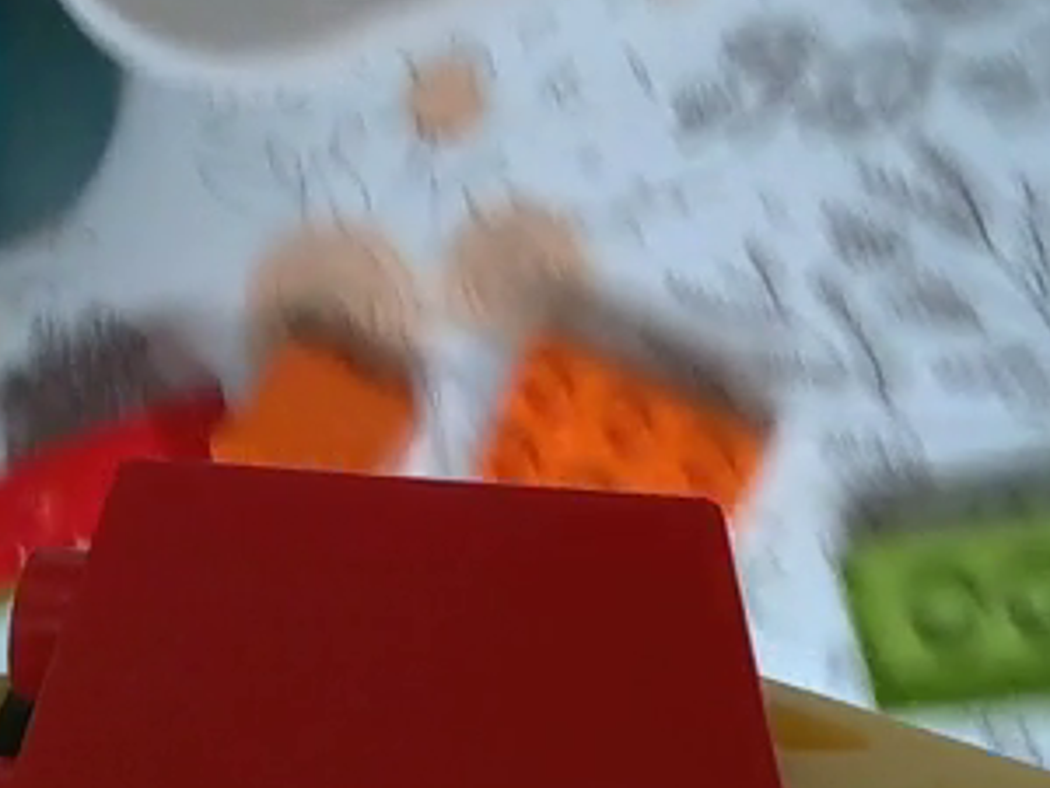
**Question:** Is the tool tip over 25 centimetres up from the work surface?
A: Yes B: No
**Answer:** B: No

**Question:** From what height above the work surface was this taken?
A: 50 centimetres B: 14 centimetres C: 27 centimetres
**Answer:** C: 27 centimetres

